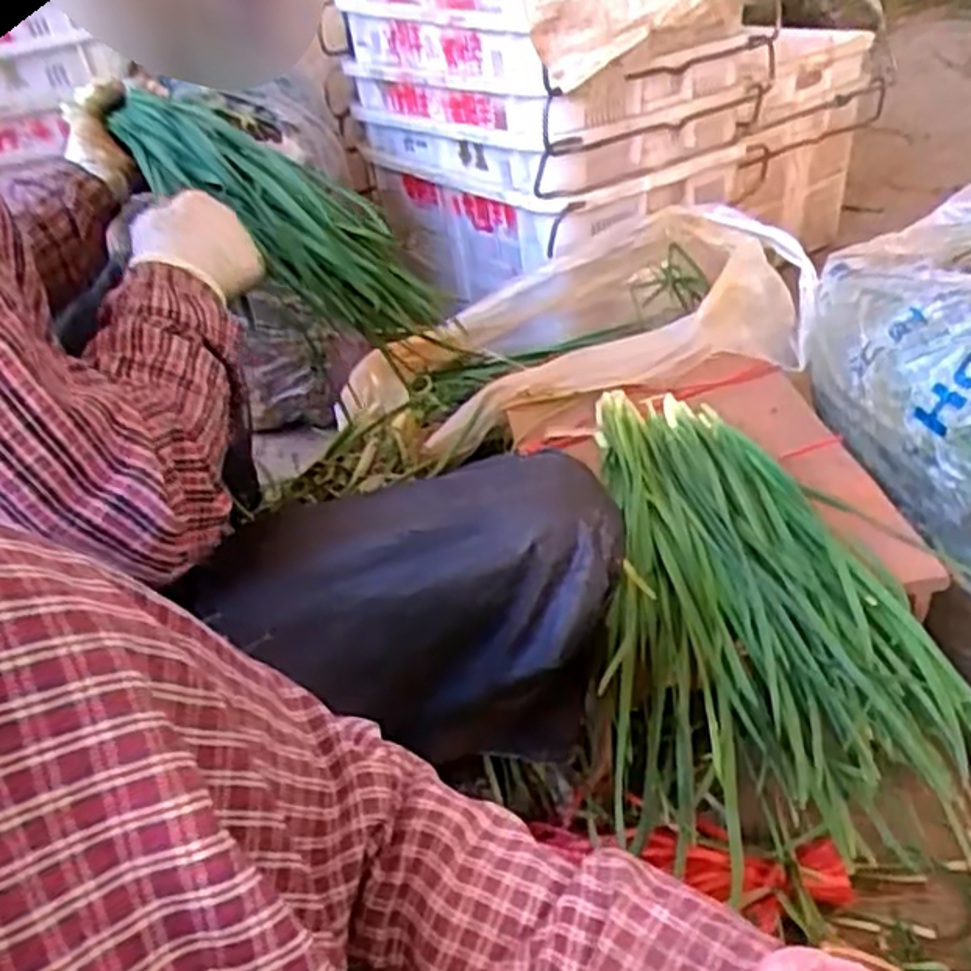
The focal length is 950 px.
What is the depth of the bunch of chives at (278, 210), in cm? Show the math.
Endpoints: (124, 91), (434, 325)
Real span ≈ 34.7 cm
Span in the image = √((434 - 124)² + (325 - 91)²) = 388 px
Depth = focal length · real span / span in the image = 950 · 34.7 / 388 = 85.0 cm
